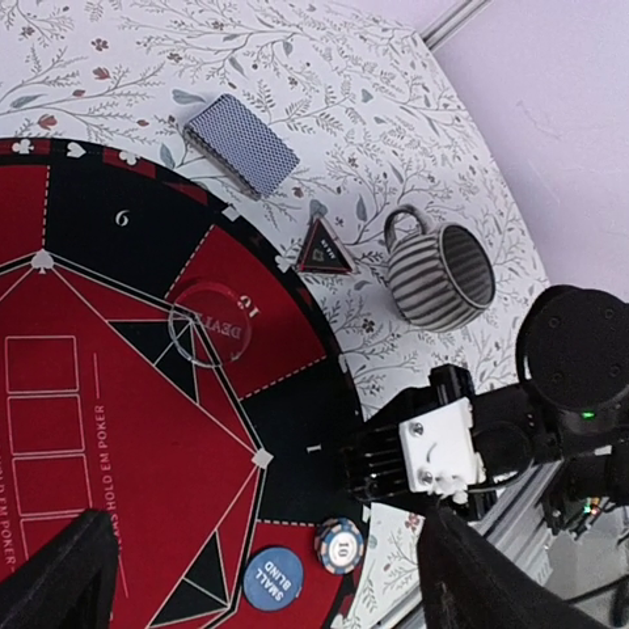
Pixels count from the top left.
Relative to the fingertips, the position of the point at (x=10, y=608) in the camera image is lower.
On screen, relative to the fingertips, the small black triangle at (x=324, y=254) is higher.
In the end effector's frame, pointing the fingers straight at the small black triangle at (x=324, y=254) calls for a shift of 0.049 m right and 0.035 m down.
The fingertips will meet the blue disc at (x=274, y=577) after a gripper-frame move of 0.005 m right, 0.202 m down and 0.106 m forward.
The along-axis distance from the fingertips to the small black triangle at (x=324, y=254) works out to 0.304 m.
